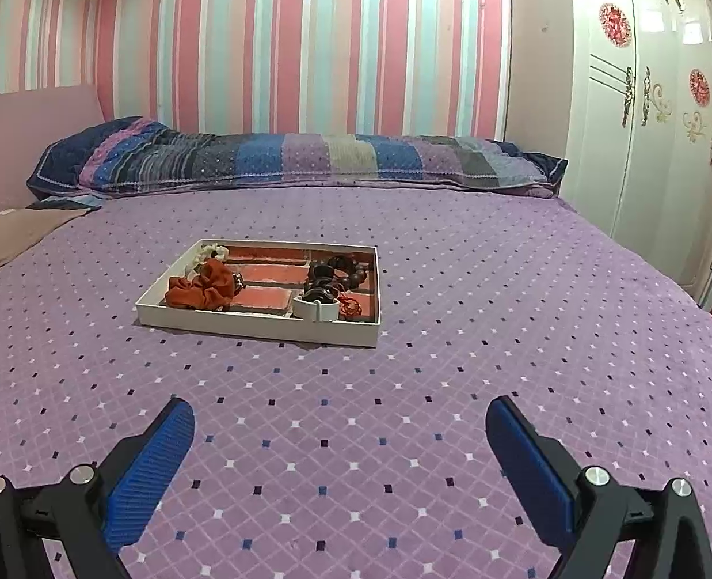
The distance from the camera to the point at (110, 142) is 119 centimeters.
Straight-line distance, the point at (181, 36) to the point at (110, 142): 74 centimeters.
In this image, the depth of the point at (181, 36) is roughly 136 centimeters.
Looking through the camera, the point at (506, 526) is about 22 centimeters away.
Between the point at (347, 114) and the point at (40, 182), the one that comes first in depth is the point at (40, 182).
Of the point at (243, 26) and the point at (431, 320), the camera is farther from the point at (243, 26).
